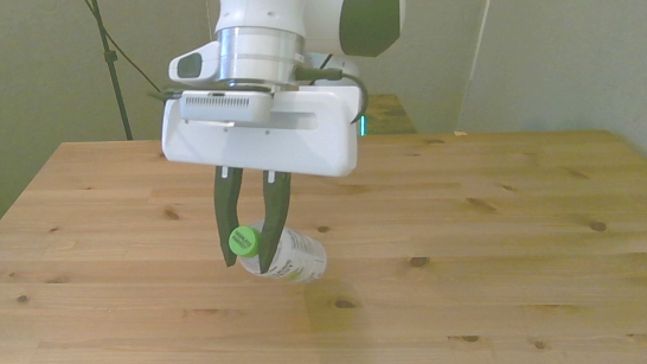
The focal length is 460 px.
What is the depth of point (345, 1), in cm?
45.9
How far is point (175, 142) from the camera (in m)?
0.471
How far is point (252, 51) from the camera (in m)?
0.404
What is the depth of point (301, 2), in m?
0.426
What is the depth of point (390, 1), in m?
0.457
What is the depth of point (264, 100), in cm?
42.2
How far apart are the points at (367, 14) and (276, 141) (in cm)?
15.8
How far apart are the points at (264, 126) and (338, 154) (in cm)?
7.5
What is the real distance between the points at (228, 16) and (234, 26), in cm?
1.4
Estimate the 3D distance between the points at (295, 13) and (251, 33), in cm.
4.9
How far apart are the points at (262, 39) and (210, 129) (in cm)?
10.3
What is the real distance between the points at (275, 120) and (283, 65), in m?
0.049
